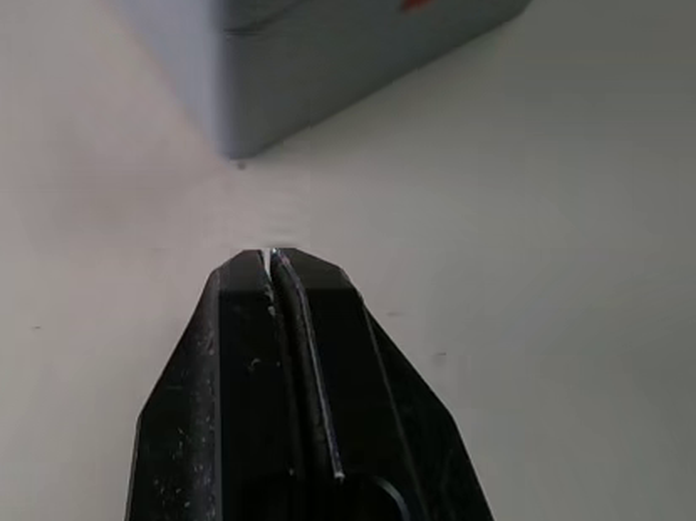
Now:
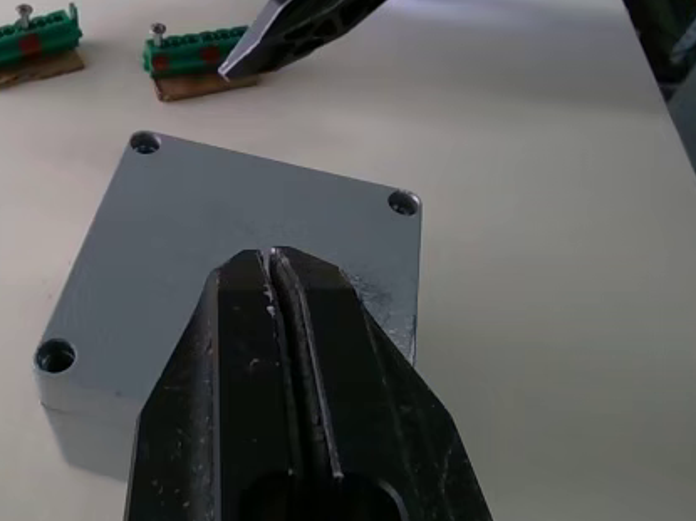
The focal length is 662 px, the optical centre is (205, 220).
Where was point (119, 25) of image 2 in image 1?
out of view
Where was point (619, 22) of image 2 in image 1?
out of view
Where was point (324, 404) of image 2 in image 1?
on the gripper
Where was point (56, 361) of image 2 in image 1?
moved
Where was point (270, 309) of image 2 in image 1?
on the gripper
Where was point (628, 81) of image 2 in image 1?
out of view
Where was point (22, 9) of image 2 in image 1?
out of view
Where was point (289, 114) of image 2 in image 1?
out of view
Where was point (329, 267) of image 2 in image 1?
on the gripper
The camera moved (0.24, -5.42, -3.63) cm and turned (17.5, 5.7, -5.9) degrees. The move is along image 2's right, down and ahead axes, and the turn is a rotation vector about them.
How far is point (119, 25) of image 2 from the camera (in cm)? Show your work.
In image 1: out of view, so can't triangulate
Depth by eye ≈ 29.2 cm
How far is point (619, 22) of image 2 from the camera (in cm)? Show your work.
In image 1: out of view, so can't triangulate
Depth by eye ≈ 32.4 cm
